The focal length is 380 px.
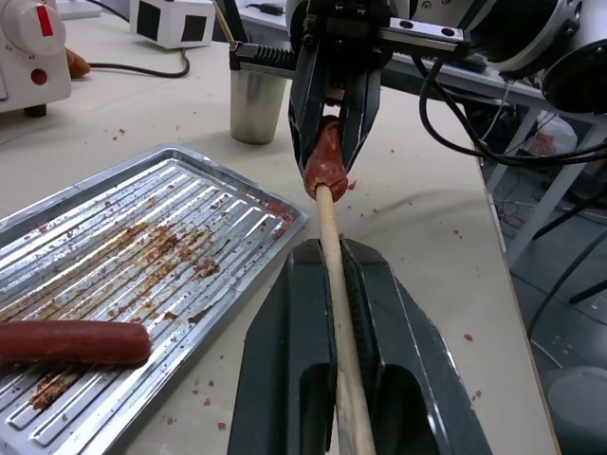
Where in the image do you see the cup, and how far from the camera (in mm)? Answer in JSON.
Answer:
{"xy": [258, 105], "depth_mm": 369}

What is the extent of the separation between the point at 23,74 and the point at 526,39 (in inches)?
14.93

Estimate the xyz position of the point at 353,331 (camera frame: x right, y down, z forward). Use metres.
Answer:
(0.010, 0.019, 0.071)

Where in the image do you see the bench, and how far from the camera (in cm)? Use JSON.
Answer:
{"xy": [427, 208], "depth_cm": 34.6}

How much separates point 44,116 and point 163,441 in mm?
339

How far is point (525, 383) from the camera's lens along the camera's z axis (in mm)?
206

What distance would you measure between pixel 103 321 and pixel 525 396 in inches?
8.60

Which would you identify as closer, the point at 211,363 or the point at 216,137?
the point at 211,363

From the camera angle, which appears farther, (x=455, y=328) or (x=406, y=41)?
(x=455, y=328)

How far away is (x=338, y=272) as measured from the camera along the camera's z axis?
8.4cm

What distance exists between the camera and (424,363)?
6.0 centimetres

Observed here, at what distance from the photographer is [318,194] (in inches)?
5.17

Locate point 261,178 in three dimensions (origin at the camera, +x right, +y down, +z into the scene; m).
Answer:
(-0.036, -0.045, 0.334)

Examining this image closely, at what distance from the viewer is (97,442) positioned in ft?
0.46

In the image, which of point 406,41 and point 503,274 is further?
point 503,274

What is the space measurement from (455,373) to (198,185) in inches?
10.46

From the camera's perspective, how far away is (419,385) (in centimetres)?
5.7

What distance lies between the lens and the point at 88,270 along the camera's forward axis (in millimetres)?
209

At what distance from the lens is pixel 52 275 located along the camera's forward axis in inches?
7.92
